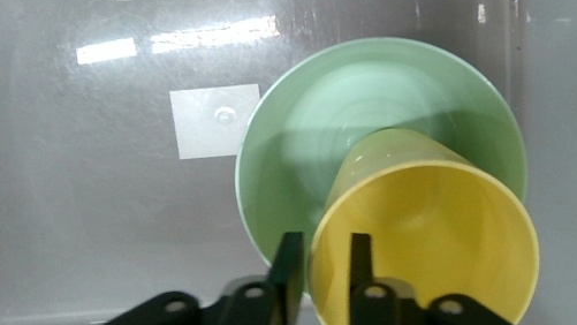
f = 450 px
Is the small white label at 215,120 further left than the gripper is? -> yes
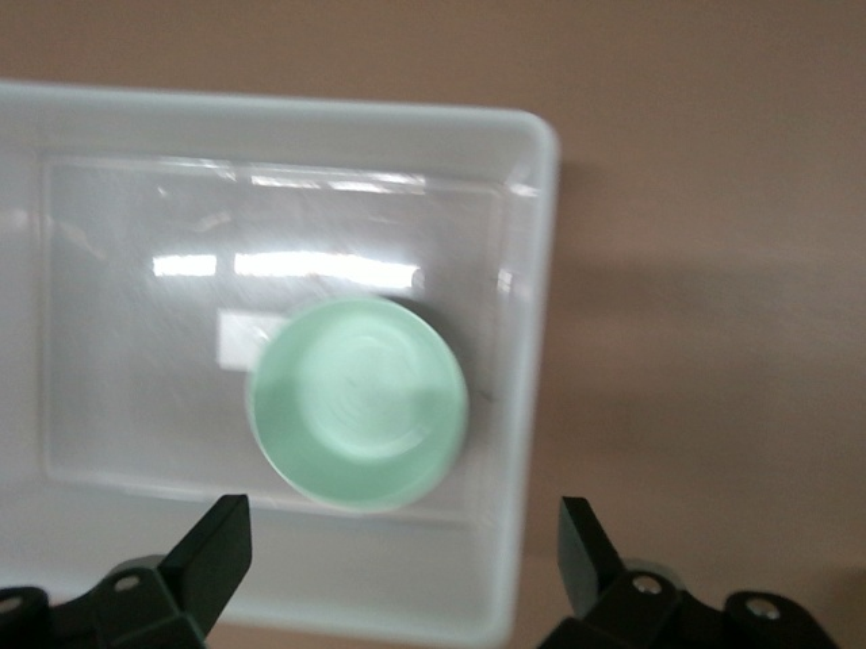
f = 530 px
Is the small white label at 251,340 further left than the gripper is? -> yes
